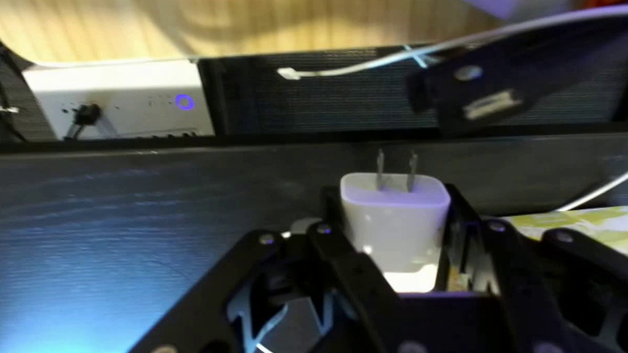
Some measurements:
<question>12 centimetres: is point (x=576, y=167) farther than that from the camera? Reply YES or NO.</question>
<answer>YES</answer>
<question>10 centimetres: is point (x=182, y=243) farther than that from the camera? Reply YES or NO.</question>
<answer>YES</answer>
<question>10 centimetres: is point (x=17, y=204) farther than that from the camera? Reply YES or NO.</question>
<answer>YES</answer>
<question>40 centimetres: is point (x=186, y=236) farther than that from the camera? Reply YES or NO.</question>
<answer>NO</answer>
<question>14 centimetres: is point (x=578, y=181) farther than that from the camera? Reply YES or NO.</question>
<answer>YES</answer>
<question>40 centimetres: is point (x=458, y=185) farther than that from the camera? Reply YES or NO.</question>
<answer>NO</answer>
